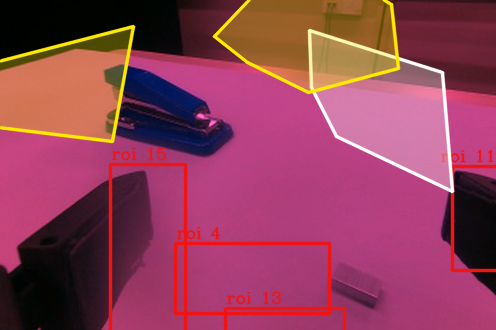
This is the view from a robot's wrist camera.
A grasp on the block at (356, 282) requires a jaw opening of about 1.5 centimeters.
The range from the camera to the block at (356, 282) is 16.0 centimeters.
